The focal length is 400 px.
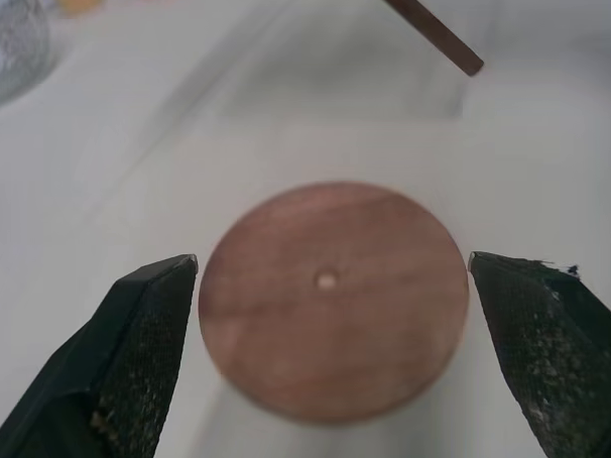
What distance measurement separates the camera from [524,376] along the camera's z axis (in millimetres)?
79

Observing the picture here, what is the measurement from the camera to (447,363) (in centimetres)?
16.6

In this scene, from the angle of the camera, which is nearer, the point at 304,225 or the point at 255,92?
the point at 304,225

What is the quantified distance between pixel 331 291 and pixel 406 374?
2.07 inches

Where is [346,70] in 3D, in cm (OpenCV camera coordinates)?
(3.4, -13.3, 33.2)

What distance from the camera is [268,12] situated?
1.394 feet

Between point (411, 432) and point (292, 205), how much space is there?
0.13 meters

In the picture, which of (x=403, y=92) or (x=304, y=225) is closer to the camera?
(x=304, y=225)

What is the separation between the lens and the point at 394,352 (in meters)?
0.17

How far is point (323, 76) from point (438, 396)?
0.26 m

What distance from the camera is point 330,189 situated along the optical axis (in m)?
0.24

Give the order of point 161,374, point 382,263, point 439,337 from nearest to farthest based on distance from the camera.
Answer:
1. point 161,374
2. point 439,337
3. point 382,263

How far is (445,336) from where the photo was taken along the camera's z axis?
0.565ft

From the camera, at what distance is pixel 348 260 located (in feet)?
0.68

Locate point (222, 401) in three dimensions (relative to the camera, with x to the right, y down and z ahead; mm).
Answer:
(-38, 78, 178)

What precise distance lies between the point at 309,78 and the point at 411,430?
277 mm

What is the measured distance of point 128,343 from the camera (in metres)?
0.06

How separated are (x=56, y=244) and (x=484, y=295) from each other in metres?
0.27

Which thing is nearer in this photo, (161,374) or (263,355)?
(161,374)

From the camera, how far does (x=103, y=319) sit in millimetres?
67

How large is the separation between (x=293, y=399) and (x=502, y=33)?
0.33 meters

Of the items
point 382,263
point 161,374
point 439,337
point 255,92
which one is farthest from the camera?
point 255,92

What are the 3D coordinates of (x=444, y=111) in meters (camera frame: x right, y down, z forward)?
(0.098, -0.083, 0.280)
